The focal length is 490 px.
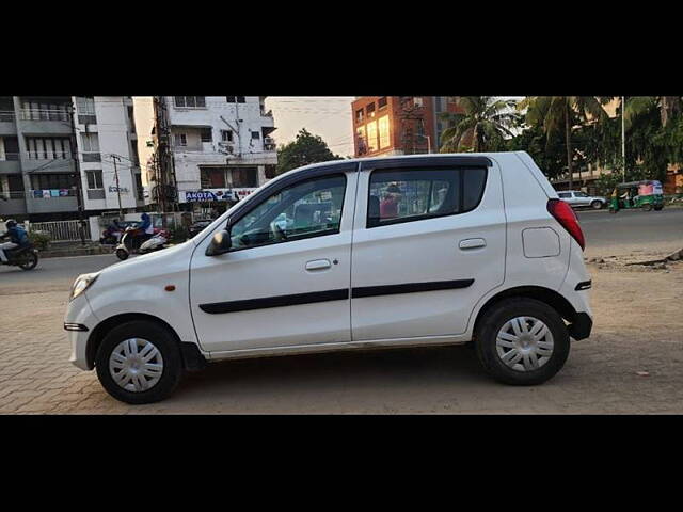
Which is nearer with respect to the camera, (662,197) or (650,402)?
(650,402)

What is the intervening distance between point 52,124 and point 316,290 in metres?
41.1

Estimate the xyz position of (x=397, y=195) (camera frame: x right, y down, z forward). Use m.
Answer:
(0.44, -0.48, 3.89)

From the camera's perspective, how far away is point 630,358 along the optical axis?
450 centimetres

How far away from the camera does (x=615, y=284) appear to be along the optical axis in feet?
25.5

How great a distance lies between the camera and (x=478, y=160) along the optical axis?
3959mm

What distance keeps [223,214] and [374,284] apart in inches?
51.7

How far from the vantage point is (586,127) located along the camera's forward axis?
126 ft

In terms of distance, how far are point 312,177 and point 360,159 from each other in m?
0.42

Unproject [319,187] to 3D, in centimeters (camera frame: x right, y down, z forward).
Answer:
(-18, -56, 396)

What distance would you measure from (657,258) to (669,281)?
254 centimetres

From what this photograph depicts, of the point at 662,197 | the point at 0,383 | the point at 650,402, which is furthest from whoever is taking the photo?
the point at 662,197

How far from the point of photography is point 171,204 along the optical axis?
1486 inches

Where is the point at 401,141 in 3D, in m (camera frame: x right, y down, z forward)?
(7.40, -14.08, 60.22)

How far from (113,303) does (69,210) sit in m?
39.1

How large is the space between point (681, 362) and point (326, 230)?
11.0 ft

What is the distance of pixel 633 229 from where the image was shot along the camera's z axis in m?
16.1

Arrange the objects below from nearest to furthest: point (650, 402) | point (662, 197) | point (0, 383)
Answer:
1. point (650, 402)
2. point (0, 383)
3. point (662, 197)

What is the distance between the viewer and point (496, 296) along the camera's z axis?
3869 millimetres

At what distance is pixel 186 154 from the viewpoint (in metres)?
37.0

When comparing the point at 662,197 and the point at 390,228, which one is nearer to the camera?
the point at 390,228

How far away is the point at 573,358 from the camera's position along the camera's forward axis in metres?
4.58

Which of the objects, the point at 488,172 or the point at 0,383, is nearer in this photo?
the point at 488,172
